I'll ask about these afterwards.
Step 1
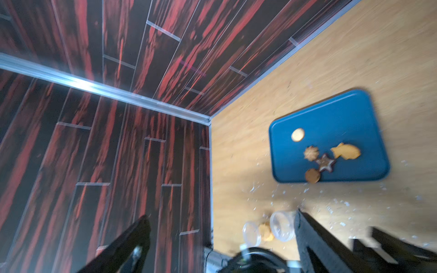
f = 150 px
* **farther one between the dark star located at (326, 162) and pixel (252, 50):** Pixel (252, 50).
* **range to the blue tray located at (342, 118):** 16.6 in.
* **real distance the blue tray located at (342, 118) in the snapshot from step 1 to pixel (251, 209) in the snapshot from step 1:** 17.3 in.
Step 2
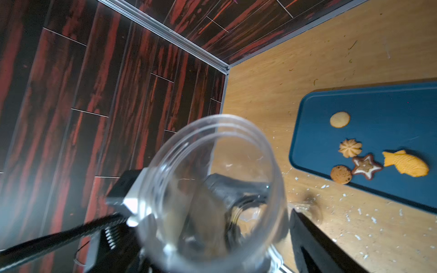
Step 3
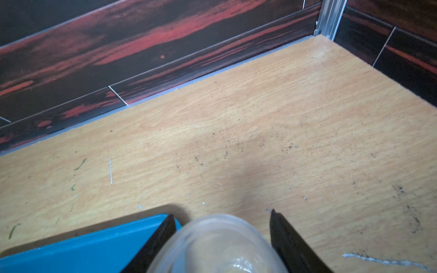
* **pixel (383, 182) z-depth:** 6.7 in.
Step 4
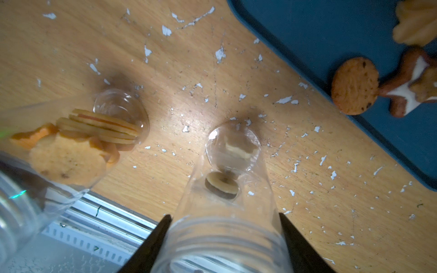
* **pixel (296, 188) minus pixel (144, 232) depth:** -1.9 in.
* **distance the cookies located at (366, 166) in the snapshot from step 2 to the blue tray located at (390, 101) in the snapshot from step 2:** 5.5 in.
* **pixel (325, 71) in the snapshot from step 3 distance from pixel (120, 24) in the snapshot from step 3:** 14.6 in.
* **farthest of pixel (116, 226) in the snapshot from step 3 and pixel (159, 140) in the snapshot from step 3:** Pixel (159, 140) in the snapshot from step 3.
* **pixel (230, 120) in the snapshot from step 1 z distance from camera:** 33.7 in.
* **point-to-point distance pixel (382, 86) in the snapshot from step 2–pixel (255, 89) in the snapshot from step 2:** 15.8 in.
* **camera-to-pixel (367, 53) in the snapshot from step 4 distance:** 4.9 in.
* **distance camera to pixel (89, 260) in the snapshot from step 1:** 22.8 in.
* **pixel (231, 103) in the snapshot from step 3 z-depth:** 11.2 in.
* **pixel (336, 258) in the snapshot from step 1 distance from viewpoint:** 2.6 in.
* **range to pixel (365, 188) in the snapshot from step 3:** 6.7 in.
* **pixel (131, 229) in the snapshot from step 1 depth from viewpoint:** 3.2 in.
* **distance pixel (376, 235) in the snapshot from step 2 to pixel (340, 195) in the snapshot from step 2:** 3.3 in.
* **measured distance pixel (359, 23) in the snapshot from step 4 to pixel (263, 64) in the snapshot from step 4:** 2.9 in.
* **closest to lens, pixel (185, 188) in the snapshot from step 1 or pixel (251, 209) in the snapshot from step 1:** Pixel (251, 209) in the snapshot from step 1.
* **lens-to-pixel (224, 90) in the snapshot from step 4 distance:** 5.8 in.
